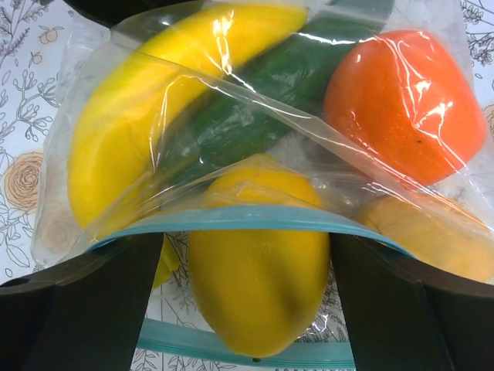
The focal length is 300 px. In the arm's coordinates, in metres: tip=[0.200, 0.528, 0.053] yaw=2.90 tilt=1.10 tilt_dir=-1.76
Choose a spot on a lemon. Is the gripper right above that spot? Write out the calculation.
Lemon: pixel (258, 281)
Spot straight below the gripper: (244, 227)
Offset right in the picture ≈ 0.008 m
Offset up in the picture ≈ -0.024 m
Picture right, in the arm's axes = (cos(yaw), sin(yaw)) = (cos(2.90), sin(2.90)) = (-0.971, 0.239)
Picture up, in the arm's axes = (-sin(yaw), cos(yaw)) = (-0.239, -0.971)
Move = offset right · picture right + offset up · picture up = 0.008 · (-0.971, 0.239) + (-0.024) · (-0.239, -0.971) = (-0.002, 0.025) m
New position = tip + move = (0.200, 0.528) + (-0.002, 0.025) = (0.198, 0.553) m
Distance to move = √((-0.002)² + 0.025²) = 0.025 m
Lined up (within 0.02 m)? 0.025 ≥ 0.02, so no
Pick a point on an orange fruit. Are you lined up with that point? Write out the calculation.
Orange fruit: pixel (400, 100)
Spot straight below the gripper: (244, 227)
Offset right in the picture ≈ 0.072 m
Offset up in the picture ≈ 0.055 m
Picture right, in the arm's axes = (cos(yaw), sin(yaw)) = (cos(2.90), sin(2.90)) = (-0.971, 0.239)
Picture up, in the arm's axes = (-sin(yaw), cos(yaw)) = (-0.239, -0.971)
Move = offset right · picture right + offset up · picture up = 0.072 · (-0.971, 0.239) + 0.055 · (-0.239, -0.971) = (-0.083, -0.036) m
New position = tip + move = (0.200, 0.528) + (-0.083, -0.036) = (0.117, 0.492) m
Distance to move = √((-0.083)² + (-0.036)²) = 0.090 m
Lined up (within 0.02 m)? 0.090 ≥ 0.02, so no
